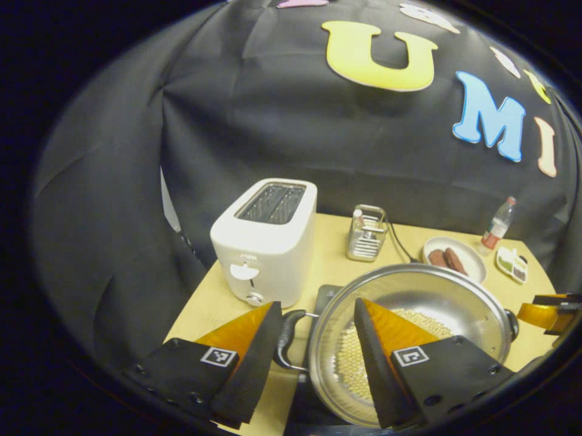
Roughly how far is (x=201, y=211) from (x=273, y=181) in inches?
15.90

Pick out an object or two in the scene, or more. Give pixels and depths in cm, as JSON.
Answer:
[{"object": "toaster", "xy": [265, 242], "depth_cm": 24.1}]

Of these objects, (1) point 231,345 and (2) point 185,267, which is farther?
(2) point 185,267

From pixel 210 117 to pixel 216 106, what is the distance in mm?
45

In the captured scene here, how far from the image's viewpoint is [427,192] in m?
0.492

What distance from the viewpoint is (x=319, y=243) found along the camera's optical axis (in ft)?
1.603

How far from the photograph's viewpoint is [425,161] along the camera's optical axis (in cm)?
44.5

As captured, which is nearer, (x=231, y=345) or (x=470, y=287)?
(x=231, y=345)

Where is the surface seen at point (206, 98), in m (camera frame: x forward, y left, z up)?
(0.434, 0.269, 0.404)

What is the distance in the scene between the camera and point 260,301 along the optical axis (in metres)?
0.294

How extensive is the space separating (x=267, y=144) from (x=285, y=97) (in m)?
0.162

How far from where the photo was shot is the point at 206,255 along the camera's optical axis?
81.2 centimetres

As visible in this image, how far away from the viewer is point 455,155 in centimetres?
40.3

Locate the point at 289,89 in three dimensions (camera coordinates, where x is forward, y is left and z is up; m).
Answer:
(0.406, 0.017, 0.383)

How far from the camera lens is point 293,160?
1.732 ft

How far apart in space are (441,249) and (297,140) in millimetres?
535

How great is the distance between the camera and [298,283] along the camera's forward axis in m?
0.304

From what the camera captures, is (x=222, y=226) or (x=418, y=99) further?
(x=418, y=99)
